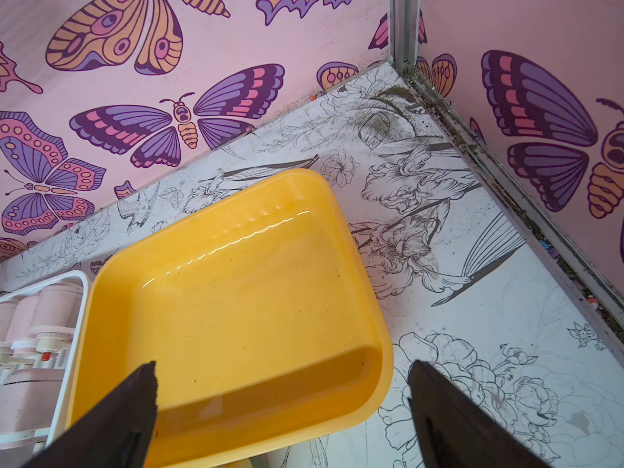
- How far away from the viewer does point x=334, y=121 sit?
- 43.5 cm
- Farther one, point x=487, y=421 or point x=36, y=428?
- point x=36, y=428
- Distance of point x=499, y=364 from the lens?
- 25.6 cm
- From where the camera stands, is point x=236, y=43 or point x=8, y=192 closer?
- point x=236, y=43
